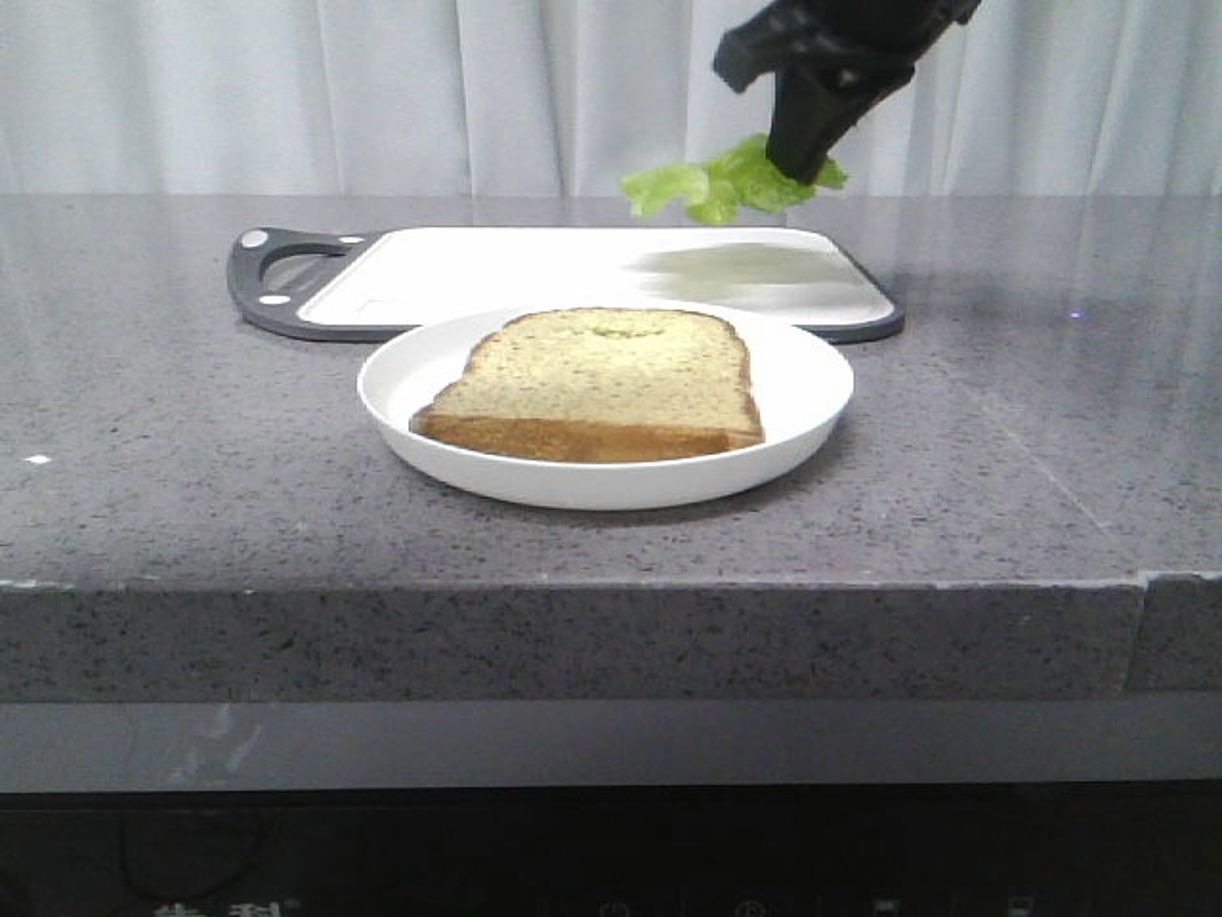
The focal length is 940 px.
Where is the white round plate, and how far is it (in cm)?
(802, 390), 37.7 cm
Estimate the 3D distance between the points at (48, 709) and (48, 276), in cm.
71.2
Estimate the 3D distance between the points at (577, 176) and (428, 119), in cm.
13.8
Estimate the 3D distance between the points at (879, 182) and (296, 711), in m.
0.731
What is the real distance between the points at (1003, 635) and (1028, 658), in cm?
1.1
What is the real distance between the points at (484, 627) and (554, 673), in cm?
2.5
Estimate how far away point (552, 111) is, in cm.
83.6
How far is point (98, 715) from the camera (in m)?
0.297
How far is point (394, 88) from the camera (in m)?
0.805
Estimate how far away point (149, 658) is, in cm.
26.7
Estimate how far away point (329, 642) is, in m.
0.265
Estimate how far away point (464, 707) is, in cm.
29.9
